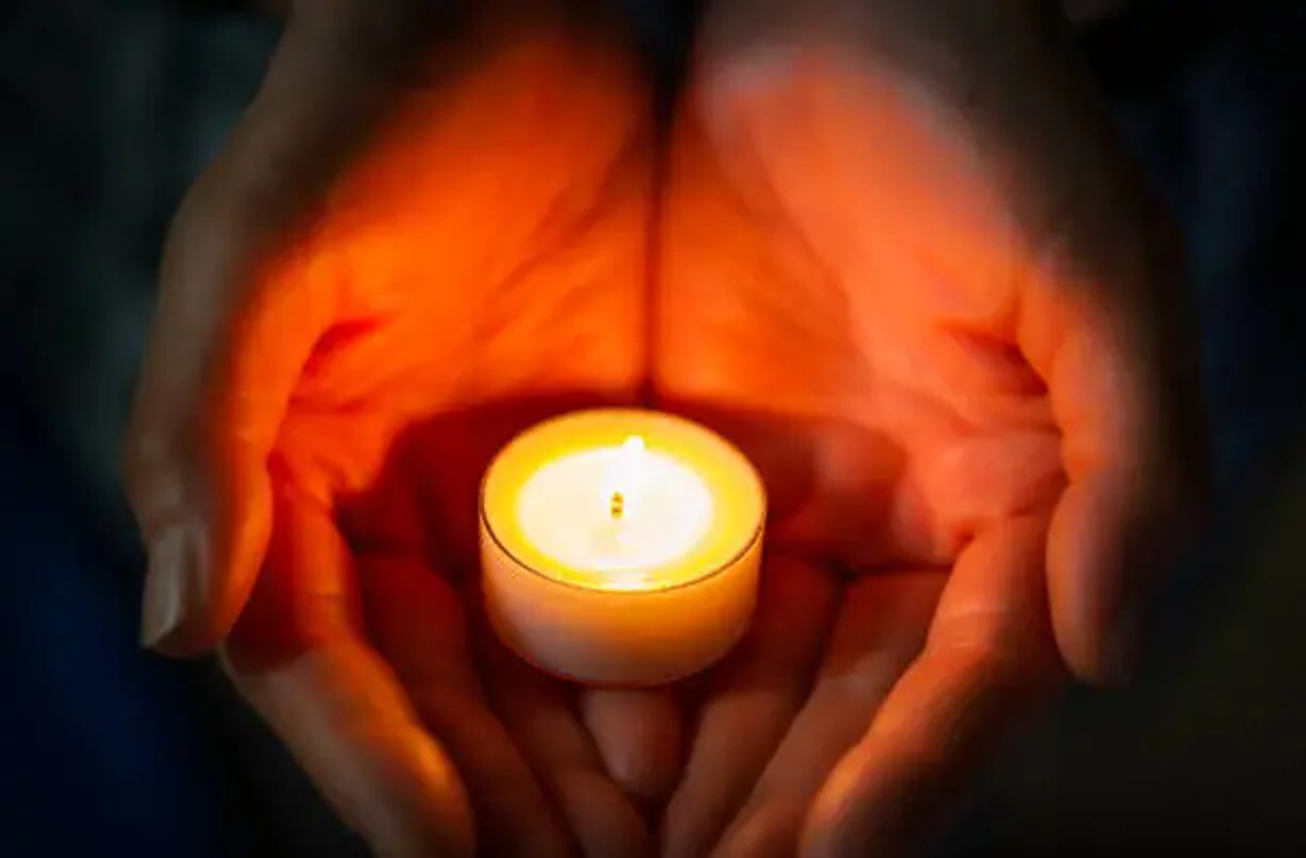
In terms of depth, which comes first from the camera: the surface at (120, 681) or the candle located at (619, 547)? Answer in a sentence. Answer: In the depth comparison of the surface at (120, 681) and the candle located at (619, 547), the closer one is the candle located at (619, 547).
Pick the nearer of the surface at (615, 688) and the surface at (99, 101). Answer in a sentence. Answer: Of the surface at (99, 101) and the surface at (615, 688), the one nearer the lens is the surface at (615, 688).
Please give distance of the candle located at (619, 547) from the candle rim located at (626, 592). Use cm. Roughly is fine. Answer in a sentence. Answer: A straight line from the candle located at (619, 547) to the candle rim located at (626, 592) would be 2 cm long.
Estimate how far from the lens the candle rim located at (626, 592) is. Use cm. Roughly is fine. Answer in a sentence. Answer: The candle rim located at (626, 592) appears at a camera distance of 32 cm.
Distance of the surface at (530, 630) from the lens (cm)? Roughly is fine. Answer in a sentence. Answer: Measured from the camera, the surface at (530, 630) is 32 cm away.
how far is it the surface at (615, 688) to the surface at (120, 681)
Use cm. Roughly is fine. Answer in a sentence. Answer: The Euclidean distance from the surface at (615, 688) to the surface at (120, 681) measures 11 cm.
